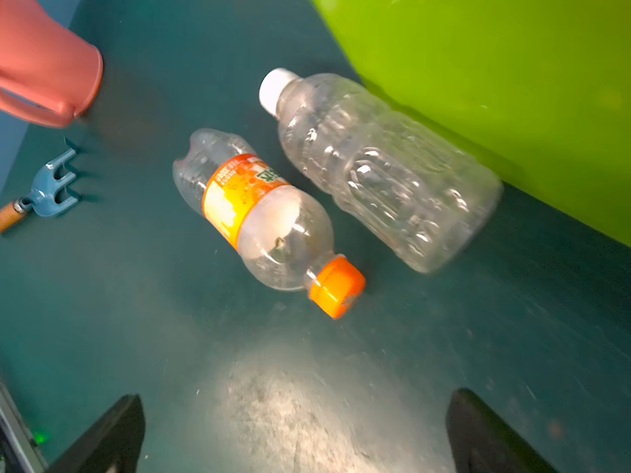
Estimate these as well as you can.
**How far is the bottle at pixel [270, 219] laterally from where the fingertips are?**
left: 0.006 m

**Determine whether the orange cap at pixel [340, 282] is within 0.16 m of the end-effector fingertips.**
yes

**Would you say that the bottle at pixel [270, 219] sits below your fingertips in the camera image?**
no

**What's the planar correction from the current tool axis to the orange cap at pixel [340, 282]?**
right: 0.034 m and down: 0.028 m

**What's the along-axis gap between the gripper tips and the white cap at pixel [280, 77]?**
0.188 m

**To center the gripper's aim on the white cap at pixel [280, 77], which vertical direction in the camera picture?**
up

